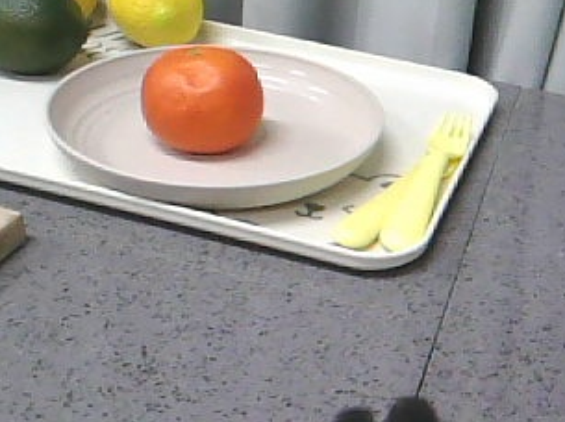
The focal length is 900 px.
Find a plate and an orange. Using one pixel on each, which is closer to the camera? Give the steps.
Plate: at (323, 119), depth ≈ 59.4 cm
Orange: at (200, 91), depth ≈ 50.6 cm
Comparison: 50.6 < 59.4
Answer: orange
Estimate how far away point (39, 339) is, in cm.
39.3
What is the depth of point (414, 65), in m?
0.681
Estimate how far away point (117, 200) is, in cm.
47.8
